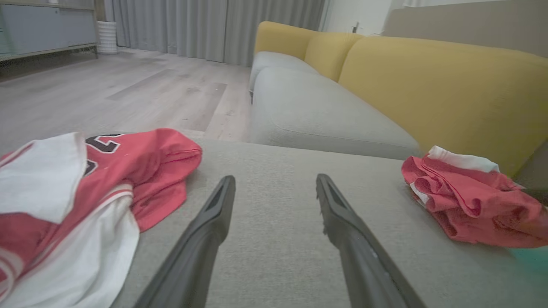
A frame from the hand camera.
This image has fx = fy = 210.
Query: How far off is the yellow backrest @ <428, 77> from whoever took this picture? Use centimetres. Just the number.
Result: 76.9
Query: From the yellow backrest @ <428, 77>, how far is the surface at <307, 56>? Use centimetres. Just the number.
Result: 190.7
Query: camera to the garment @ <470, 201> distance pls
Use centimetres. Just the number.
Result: 23.9
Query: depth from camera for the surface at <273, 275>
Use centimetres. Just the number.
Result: 18.8
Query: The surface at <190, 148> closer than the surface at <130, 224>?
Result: no
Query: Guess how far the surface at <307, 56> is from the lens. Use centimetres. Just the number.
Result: 242.8
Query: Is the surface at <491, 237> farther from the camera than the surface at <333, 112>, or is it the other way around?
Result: surface at <333, 112>
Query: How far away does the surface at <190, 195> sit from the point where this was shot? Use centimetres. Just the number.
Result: 25.4
